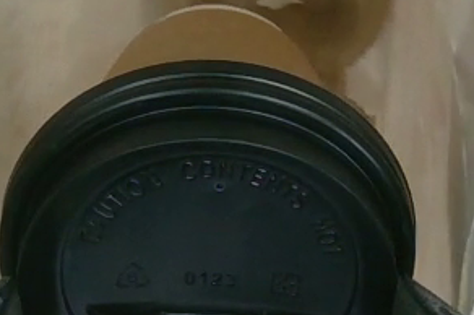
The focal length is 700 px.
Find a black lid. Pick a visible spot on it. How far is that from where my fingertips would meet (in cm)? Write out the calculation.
Where the fingertips would meet: pixel (212, 295), depth ≈ 14.9 cm
Black lid: pixel (208, 229), depth ≈ 13.6 cm
Forward = object depth - fingertip depth = 13.6 - 14.9 = -1.3 cm
Right of the fingertips ≈ 0.0 cm
Down from the fingertips ≈ -1.4 cm
Distance = sqrt(forward^2 + right^2 + down^2) = sqrt((-1.3)^2 + 0.0^2 + (-1.4)^2) = 1.9 cm
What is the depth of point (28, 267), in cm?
13.7
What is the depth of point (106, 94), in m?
0.129
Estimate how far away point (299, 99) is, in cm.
12.9
